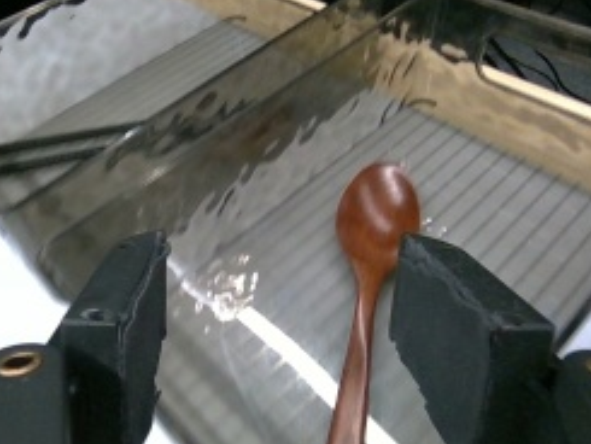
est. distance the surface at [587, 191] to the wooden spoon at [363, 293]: 6 inches
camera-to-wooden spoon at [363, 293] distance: 10 inches
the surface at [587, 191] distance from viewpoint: 12 inches
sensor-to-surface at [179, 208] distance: 10 inches
